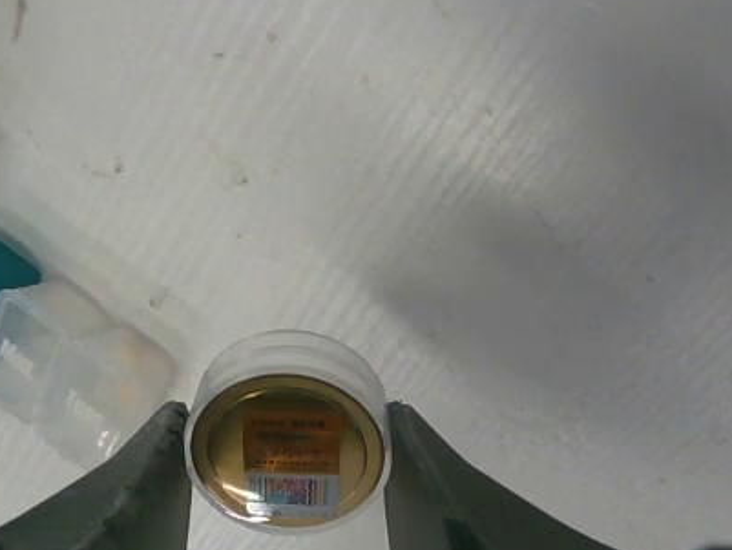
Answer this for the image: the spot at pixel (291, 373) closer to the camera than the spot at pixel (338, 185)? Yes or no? Yes
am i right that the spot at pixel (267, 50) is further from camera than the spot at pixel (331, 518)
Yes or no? Yes
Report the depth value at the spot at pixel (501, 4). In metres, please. 0.180m, roughly.
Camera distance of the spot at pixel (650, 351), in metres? Roughly 0.184m from the viewpoint.
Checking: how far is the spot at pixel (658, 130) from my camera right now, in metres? Close to 0.175m.
